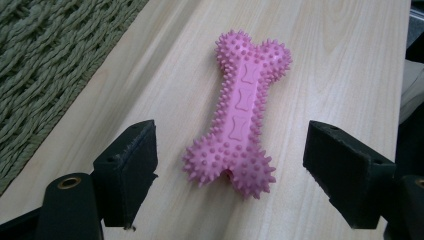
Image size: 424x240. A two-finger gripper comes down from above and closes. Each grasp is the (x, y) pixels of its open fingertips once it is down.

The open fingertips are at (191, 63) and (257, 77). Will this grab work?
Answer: No

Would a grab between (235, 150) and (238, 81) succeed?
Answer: No

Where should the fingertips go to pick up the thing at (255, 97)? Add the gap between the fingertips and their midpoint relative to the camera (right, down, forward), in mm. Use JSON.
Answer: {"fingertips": [[201, 104], [273, 122]], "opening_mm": 55, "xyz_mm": [19, -5, 162]}

